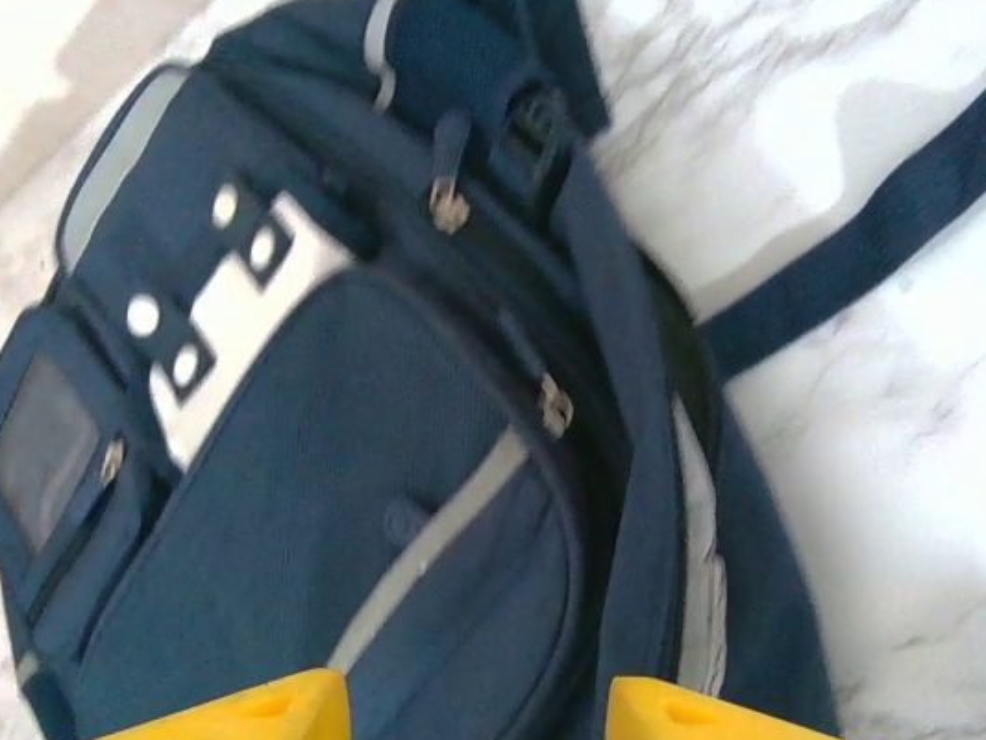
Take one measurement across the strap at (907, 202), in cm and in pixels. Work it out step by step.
Actual span ≈ 2.3 cm
Edge pixels: (886, 178), (935, 233)
Apparent span = √((935 - 886)² + (233 - 178)²) = 74 px
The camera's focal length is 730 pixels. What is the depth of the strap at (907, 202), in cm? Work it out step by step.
Depth = focal length · actual span / apparent span = 730 · 2.3 / 74 = 22.7 cm
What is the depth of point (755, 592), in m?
0.19
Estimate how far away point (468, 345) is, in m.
0.21
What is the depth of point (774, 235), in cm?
24.8
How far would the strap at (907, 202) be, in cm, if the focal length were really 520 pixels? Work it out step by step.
Depth = focal length · actual span / apparent span = 520 · 2.3 / 74 = 16.2 cm
